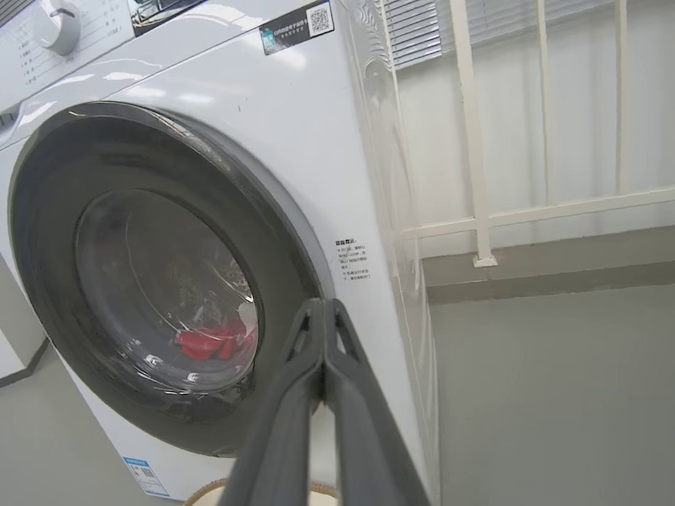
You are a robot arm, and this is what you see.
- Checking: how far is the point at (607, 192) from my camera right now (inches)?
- Maybe 47.1in.
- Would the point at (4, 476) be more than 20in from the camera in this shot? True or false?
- true
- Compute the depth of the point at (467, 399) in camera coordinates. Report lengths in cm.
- Somewhere near 78.0cm.
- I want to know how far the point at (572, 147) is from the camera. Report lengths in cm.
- 118.5cm.
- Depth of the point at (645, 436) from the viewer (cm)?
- I'd estimate 60.4cm.
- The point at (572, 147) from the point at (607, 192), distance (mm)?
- Straight line: 191mm.
